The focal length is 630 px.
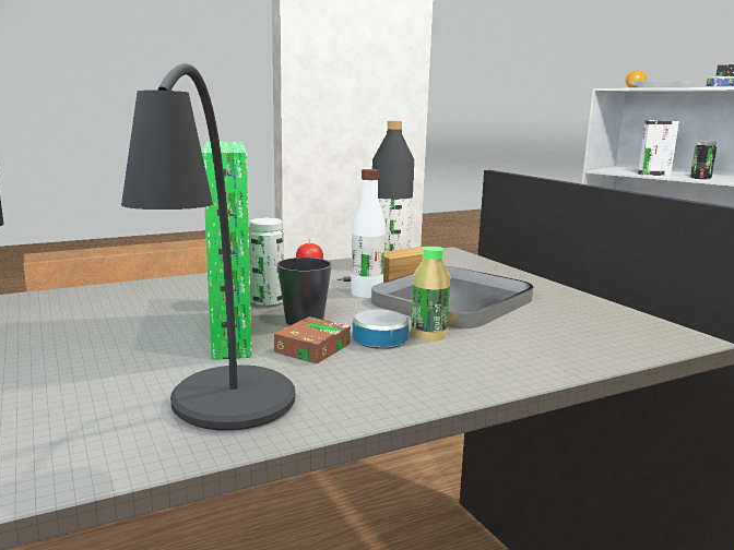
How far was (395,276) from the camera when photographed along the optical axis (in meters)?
1.253

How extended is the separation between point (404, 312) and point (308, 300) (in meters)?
0.182

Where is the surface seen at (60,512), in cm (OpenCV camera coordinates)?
(-27.2, 21.1, 54.3)

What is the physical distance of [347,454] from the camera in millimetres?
680

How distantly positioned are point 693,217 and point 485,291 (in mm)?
372

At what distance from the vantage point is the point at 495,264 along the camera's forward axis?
4.683 ft

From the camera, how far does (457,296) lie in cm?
117.7

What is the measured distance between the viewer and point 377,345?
91.9cm

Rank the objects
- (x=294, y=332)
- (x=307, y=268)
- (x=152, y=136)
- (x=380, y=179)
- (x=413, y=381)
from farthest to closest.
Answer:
(x=380, y=179) → (x=307, y=268) → (x=294, y=332) → (x=413, y=381) → (x=152, y=136)

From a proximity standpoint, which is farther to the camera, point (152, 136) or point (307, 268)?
point (307, 268)

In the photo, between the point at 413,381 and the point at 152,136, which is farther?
the point at 413,381

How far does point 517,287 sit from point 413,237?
1350 millimetres

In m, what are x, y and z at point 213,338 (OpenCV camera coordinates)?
(-0.212, 0.088, 0.858)

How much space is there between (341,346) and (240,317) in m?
0.155

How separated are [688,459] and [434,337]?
1.907 ft

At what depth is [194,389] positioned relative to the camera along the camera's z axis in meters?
0.737

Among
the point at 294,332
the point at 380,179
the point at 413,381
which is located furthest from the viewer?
the point at 380,179

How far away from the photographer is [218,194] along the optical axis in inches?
25.87

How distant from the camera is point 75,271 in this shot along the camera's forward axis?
2.229 meters

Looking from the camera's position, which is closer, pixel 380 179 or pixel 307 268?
pixel 307 268

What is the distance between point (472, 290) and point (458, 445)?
1.097 meters

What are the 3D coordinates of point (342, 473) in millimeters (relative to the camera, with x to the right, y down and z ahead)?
(-77, 621, 1970)

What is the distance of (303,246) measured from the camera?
133.3 cm
